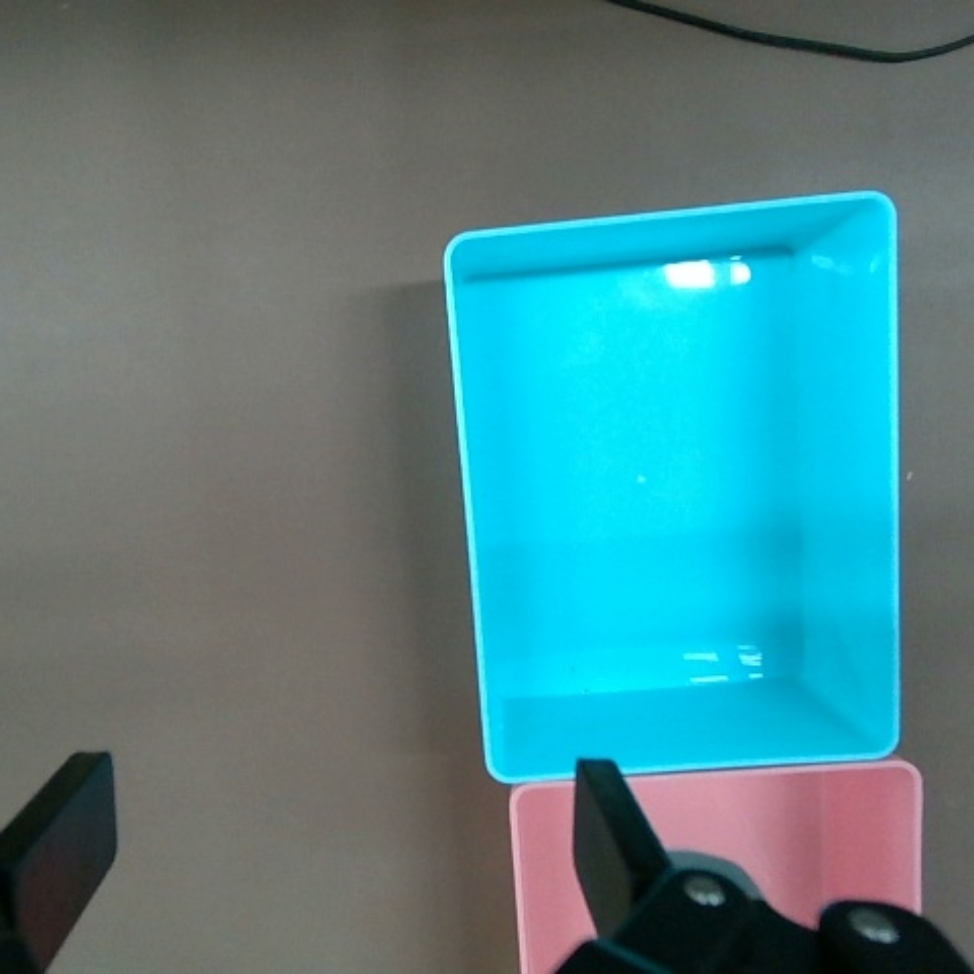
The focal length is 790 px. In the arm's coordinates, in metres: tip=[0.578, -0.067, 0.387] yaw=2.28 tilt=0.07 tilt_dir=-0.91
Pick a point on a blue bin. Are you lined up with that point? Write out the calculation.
Blue bin: at (678, 376)
Going straight down, the gripper lands at: (419, 513)
Error right in the image ≈ 0.177 m
Error up in the image ≈ 0.092 m
Image right, in the arm's axes = (cos(yaw), sin(yaw)) = (cos(2.28), sin(2.28)) = (-0.651, 0.759)
Image up, in the arm's axes = (-sin(yaw), cos(yaw)) = (-0.759, -0.651)
Move = error right × image right + error up × image up = 0.177 × (-0.651, 0.759) + 0.092 × (-0.759, -0.651) = (-0.185, 0.074) m
Goal = tip + move = (0.578, -0.067) + (-0.185, 0.074) = (0.393, 0.007) m
Distance to move = √((-0.185)² + 0.074²) = 0.199 m
Lined up (within 0.02 m)? 0.199 ≥ 0.02, so no
